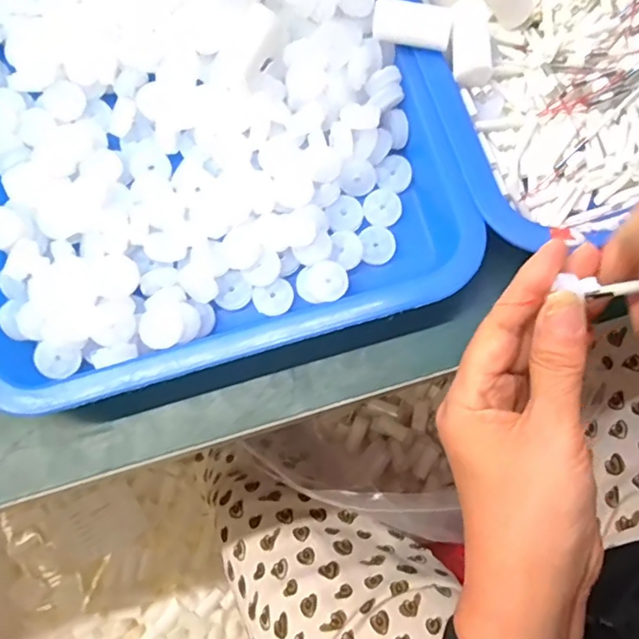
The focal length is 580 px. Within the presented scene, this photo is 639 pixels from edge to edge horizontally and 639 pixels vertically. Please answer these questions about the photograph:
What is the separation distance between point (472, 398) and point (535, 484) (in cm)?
4.2

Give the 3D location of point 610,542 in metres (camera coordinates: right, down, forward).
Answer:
(0.232, 0.178, 0.428)

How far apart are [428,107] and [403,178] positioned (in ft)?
0.131

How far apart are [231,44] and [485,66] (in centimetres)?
14.1

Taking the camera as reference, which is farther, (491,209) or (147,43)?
(147,43)

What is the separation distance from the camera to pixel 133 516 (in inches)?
32.45

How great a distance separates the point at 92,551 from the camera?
2.673 ft

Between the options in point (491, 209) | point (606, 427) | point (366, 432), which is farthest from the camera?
point (366, 432)

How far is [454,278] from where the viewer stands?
282 mm

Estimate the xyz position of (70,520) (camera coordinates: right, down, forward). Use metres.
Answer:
(-0.328, 0.272, 0.813)

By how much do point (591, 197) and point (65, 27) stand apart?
0.318 m

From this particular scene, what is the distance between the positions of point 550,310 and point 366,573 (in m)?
0.363

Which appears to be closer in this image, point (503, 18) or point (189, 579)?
point (503, 18)

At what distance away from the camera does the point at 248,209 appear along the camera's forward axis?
0.317m

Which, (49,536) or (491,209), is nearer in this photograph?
(491,209)

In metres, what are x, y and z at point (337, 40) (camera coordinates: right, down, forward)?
(0.011, -0.145, 0.307)

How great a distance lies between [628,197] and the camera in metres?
0.300

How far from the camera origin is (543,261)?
231 millimetres

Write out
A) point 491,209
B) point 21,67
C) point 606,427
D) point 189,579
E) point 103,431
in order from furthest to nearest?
point 189,579 → point 606,427 → point 21,67 → point 103,431 → point 491,209

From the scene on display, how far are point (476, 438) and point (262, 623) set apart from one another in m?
0.384

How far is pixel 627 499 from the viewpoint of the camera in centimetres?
43.0

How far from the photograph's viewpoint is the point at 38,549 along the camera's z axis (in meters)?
0.821

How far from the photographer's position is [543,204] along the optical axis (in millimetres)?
309
